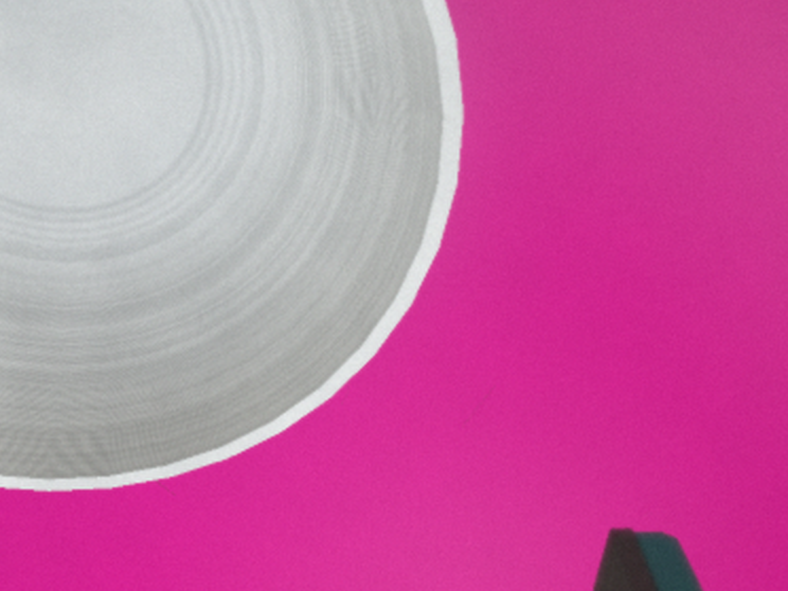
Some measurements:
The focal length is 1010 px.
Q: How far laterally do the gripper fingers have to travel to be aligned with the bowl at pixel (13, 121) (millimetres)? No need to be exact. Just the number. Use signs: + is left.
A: +48
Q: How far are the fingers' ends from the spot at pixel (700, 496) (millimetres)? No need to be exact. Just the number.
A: 204
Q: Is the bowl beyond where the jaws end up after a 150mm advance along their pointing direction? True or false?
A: False
